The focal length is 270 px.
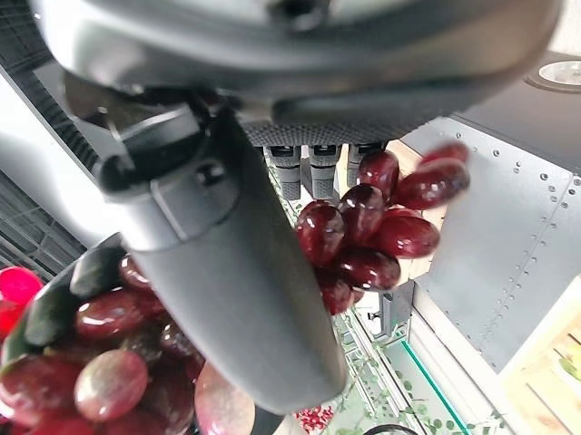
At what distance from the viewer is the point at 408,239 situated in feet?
0.329

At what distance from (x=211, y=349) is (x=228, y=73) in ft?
0.191

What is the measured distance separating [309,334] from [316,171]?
3.38 inches

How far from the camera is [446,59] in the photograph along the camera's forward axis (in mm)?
44

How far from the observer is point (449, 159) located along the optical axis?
10.6 cm

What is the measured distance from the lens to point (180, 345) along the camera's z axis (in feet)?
0.350

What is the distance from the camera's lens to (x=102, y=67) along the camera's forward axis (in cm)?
4.7

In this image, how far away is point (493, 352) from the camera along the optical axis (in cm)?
77.1

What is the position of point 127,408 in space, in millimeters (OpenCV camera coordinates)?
(-53, 61, 90)

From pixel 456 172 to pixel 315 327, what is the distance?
0.080m

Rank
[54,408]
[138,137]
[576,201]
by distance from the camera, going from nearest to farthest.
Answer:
1. [138,137]
2. [54,408]
3. [576,201]

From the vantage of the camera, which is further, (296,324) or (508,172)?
(508,172)

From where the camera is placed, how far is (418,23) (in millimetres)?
41

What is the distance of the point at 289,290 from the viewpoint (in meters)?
0.064

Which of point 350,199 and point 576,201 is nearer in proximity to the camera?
point 350,199

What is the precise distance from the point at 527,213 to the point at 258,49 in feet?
2.055

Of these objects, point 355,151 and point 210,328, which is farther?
point 355,151

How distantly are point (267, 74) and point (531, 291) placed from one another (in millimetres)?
734

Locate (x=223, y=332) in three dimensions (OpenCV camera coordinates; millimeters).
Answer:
(-15, 24, 61)

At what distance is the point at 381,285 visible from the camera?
101mm

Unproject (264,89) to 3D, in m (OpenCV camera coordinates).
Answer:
(-0.005, -0.025, 0.051)

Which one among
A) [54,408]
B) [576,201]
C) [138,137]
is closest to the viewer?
[138,137]

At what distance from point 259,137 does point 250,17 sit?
0.037 m
